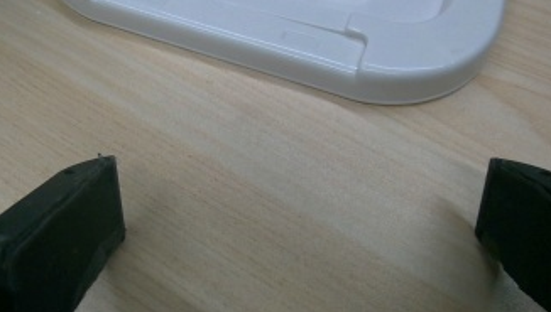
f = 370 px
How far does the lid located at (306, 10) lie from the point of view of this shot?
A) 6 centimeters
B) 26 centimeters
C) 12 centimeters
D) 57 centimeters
C
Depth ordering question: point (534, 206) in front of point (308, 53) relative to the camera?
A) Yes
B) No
A
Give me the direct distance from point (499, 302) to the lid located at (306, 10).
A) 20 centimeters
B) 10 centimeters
B
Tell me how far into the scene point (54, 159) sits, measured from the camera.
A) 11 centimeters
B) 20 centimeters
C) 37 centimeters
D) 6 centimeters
A
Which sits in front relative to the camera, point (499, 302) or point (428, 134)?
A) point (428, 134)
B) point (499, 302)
B
